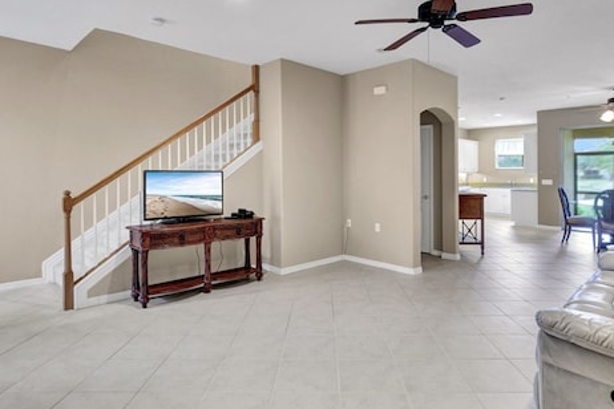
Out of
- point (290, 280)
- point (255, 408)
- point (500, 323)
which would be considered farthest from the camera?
point (290, 280)

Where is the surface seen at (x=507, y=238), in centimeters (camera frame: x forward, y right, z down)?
(731, 402, 66)

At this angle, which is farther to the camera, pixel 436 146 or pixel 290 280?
pixel 436 146

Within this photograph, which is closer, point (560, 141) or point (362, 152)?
point (362, 152)

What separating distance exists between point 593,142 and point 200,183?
30.0 feet

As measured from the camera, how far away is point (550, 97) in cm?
689

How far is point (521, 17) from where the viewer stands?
10.9 ft

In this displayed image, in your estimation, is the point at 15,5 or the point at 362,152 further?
the point at 362,152

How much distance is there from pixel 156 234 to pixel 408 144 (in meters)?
3.09

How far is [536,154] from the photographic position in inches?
353

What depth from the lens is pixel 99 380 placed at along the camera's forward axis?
2412 mm

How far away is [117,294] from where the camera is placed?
12.9ft

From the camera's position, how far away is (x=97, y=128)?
5.01 meters

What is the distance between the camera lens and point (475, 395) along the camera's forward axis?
7.04ft

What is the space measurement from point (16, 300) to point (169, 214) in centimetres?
176

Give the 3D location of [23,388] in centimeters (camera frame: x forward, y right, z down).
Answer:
(234, -169, 109)

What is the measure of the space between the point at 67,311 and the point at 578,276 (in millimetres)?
5732

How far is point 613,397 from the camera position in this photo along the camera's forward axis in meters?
1.53

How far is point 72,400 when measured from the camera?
7.23 ft

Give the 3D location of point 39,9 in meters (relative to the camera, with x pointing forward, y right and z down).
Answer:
(3.33, -2.41, -1.77)

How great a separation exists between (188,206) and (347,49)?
101 inches

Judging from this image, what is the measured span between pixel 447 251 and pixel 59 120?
5576 millimetres

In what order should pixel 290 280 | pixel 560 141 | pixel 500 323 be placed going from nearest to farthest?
pixel 500 323
pixel 290 280
pixel 560 141
